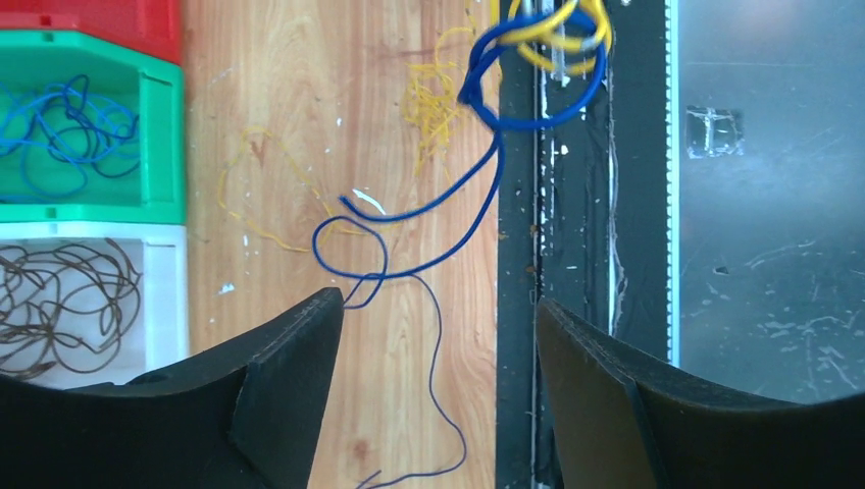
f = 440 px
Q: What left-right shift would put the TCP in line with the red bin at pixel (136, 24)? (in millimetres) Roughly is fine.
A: left 223 millimeters
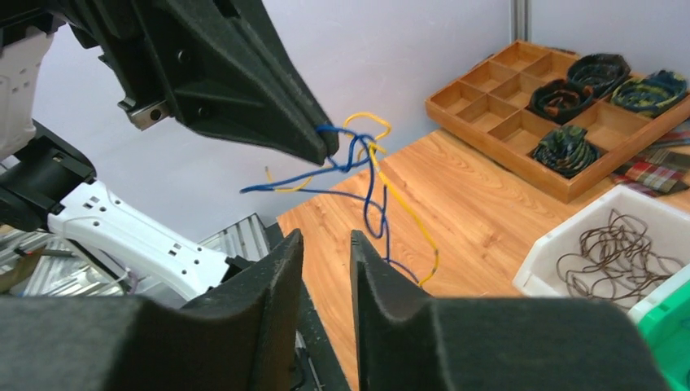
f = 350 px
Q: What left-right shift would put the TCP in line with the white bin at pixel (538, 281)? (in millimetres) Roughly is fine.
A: right 242 millimeters
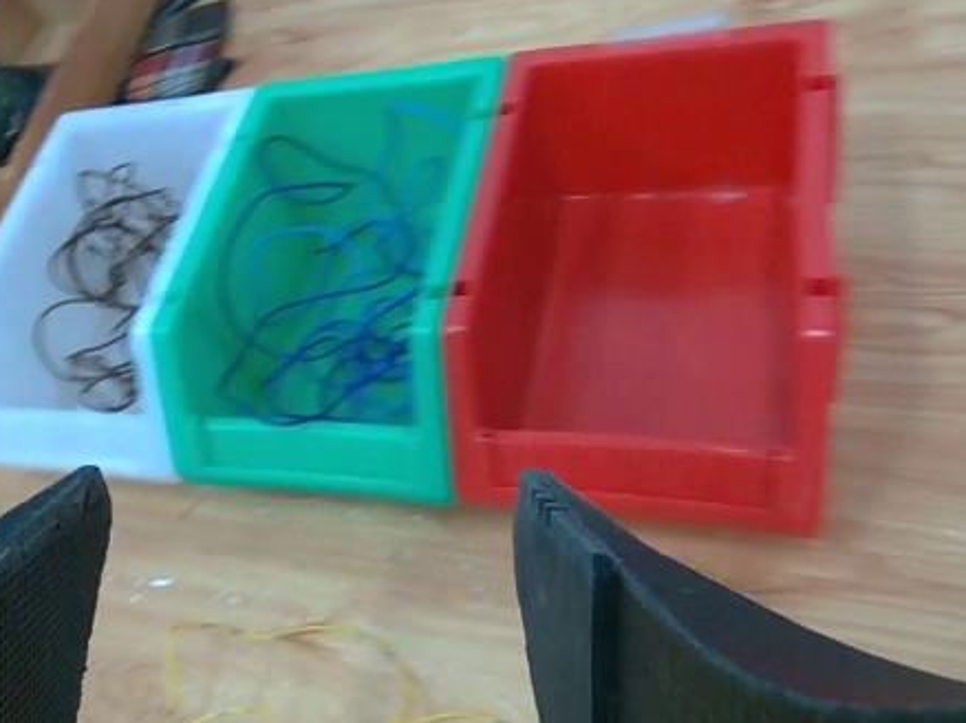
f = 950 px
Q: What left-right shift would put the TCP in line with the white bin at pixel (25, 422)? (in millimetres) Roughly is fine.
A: left 142 millimeters
